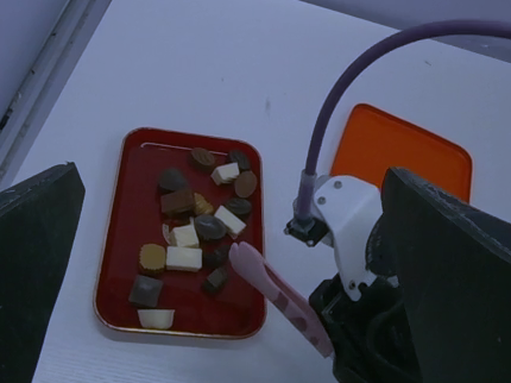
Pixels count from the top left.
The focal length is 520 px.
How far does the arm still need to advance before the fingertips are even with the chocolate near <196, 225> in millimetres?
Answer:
Roughly 177 mm.
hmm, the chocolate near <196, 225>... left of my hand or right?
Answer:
Left.
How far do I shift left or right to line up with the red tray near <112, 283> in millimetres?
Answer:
Left: 132 mm.
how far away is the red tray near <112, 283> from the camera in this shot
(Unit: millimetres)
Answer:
Roughly 507 mm.
